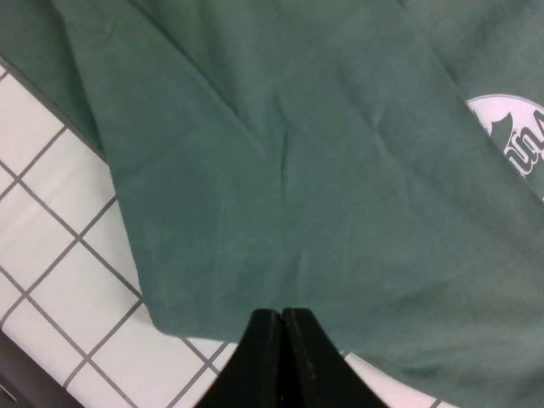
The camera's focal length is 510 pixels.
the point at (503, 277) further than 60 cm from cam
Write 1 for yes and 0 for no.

0

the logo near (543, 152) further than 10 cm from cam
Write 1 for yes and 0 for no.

1

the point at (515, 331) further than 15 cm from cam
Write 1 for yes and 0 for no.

1

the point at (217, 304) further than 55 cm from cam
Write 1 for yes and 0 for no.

0

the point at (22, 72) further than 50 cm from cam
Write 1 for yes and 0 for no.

0

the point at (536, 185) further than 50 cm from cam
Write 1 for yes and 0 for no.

0

